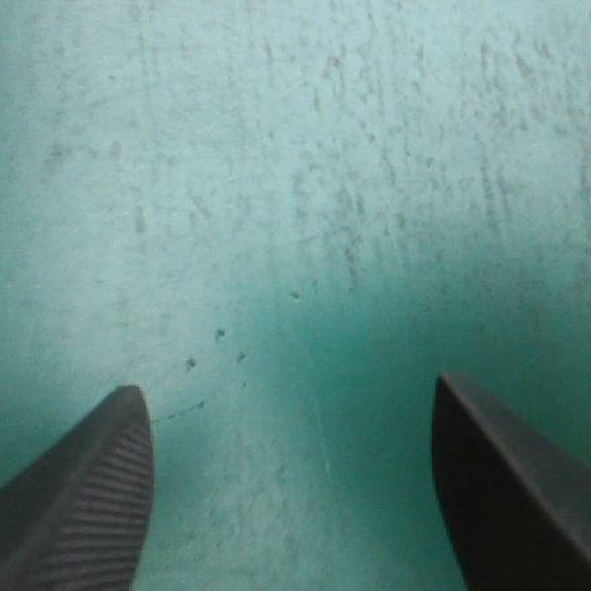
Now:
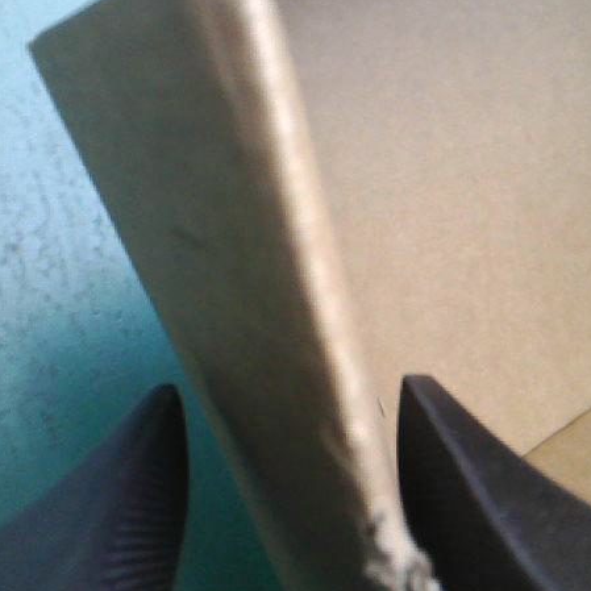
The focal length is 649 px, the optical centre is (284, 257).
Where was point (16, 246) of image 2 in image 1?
[338, 63]
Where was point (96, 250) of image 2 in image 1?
[415, 87]
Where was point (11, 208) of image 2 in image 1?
[336, 22]
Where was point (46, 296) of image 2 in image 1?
[364, 123]
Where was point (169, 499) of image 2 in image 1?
on the gripper
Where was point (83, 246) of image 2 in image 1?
[403, 79]
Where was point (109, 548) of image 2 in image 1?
on the gripper
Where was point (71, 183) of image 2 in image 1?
[396, 10]
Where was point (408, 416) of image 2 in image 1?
on the gripper
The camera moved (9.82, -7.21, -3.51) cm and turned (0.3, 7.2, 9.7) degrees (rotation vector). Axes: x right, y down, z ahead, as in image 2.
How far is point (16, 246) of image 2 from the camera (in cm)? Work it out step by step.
Match in image 1: (338, 63)
Lens distortion: small
Corrected for the turn = (338, 63) rotated by (-0.3, -7.2, -9.7) degrees = (224, 67)
Parallax in x = 224 - 16 = 208 px
Pixels from centre = 224 - 284 = -60 px
Depth = (focal length * move right - pixels from centre * move ahead) / parallax = (649 * 9.82 - (-60) * (-3.51)) / 208 = (6373.18 - 210.6) / 208 = 6162.58 / 208 = 29.6 cm
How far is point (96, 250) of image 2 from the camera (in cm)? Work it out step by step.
Match in image 1: (415, 87)
Lens distortion: small
Corrected for the turn = (415, 87) rotated by (-0.3, -7.2, -9.7) degrees = (303, 81)
Parallax in x = 303 - 96 = 207 px
Pixels from centre = 303 - 284 = 19 px
Depth = (focal length * move right - pixels from centre * move ahead) / parallax = (649 * 9.82 - 19 * (-3.51)) / 207 = (6373.18 - (-66.69)) / 207 = 6439.87 / 207 = 31.1 cm
